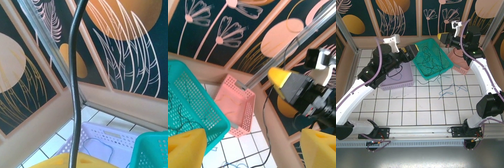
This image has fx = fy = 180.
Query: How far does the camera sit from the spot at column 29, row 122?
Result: 83.7 centimeters from the camera.
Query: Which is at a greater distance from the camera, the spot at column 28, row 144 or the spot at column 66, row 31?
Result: Looks like the spot at column 28, row 144.
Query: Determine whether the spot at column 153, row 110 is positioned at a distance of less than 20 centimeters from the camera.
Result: No.
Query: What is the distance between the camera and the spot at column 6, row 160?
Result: 78.7 centimeters, roughly.
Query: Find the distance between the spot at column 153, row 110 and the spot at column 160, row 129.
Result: The distance is about 7.0 centimeters.
